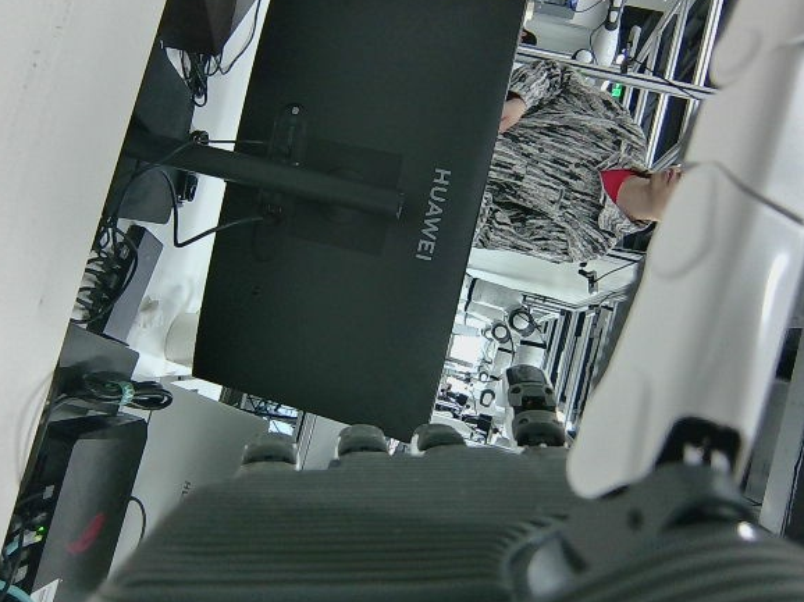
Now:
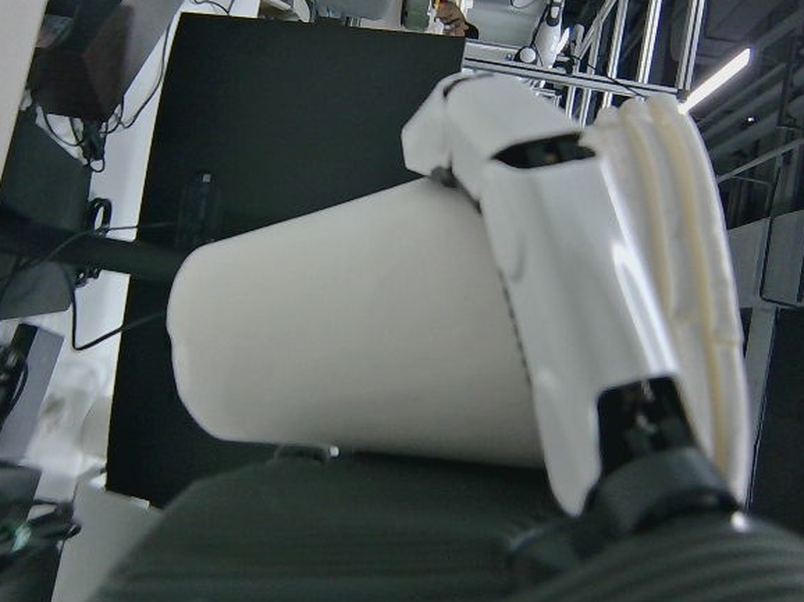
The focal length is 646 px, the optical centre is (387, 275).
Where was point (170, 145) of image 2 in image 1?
[266, 81]
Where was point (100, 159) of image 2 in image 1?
[203, 94]
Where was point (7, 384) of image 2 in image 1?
[120, 272]
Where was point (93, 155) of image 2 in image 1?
[197, 91]
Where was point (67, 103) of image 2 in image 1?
[185, 37]
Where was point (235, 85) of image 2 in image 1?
[324, 31]
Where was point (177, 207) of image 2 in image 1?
[268, 133]
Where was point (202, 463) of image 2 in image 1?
[275, 354]
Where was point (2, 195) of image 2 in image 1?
[134, 104]
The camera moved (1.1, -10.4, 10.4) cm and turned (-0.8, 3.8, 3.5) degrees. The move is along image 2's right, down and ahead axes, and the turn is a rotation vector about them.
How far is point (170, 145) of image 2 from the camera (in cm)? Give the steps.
Same point in image 1: (266, 81)
Lens distortion: small
With the camera's turn undone = (266, 81) rotated by (0.8, -3.8, -3.5) degrees = (208, 77)
Parallax in y = 77 - 145 = -68 px
Pixels from centre = 77 - 275 = -198 px
Depth = (focal length * move down - pixels from centre * move ahead) / parallax = (646 * (-10.4) - (-198) * 10.4) / (-68) = (-6718.4 - (-2059.2)) / (-68) = -4659.2 / (-68) = 68.5 cm
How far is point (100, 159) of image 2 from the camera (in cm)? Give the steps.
Same point in image 1: (203, 94)
Lens distortion: small
With the camera's turn undone = (203, 94) rotated by (0.8, -3.8, -3.5) degrees = (144, 93)
Parallax in y = 93 - 159 = -66 px
Pixels from centre = 93 - 275 = -182 px
Depth = (focal length * move down - pixels from centre * move ahead) / parallax = (646 * (-10.4) - (-182) * 10.4) / (-66) = (-6718.4 - (-1892.8)) / (-66) = -4825.6 / (-66) = 73.1 cm
